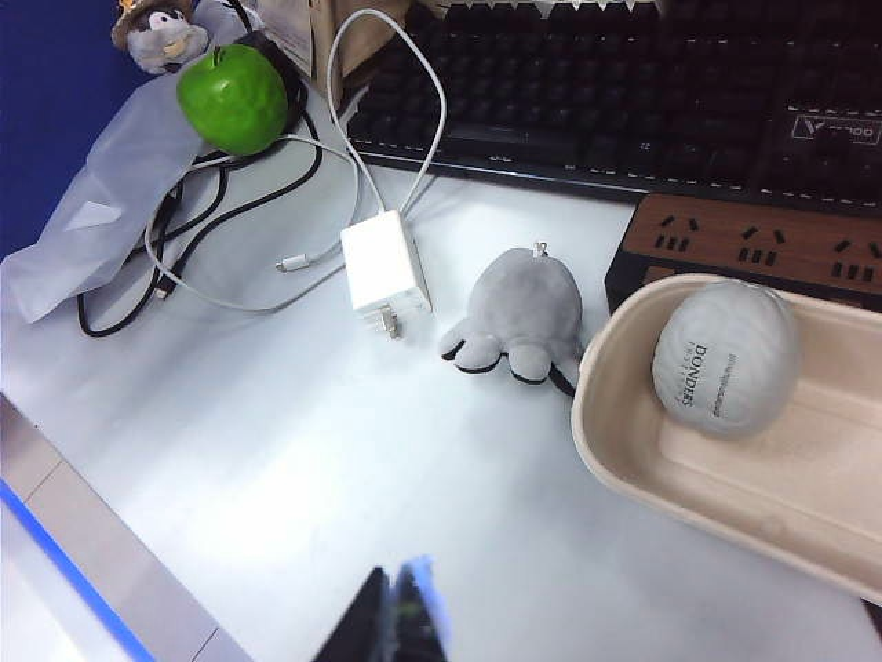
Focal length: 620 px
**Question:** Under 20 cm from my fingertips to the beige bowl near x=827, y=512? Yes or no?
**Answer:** no

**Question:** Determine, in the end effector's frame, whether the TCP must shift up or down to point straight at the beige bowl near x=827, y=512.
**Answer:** down

